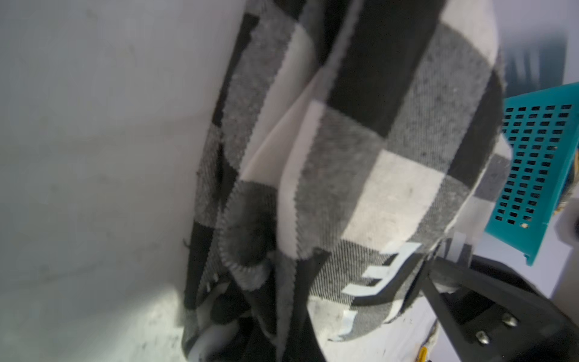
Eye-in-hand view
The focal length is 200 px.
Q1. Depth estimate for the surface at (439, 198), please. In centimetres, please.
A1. 7.7

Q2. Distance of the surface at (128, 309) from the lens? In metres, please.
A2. 0.075

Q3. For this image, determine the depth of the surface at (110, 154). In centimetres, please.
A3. 6.2

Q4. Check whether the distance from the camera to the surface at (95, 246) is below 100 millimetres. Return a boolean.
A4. True

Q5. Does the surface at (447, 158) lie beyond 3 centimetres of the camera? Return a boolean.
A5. True

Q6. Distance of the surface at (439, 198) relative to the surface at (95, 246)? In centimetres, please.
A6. 12.1

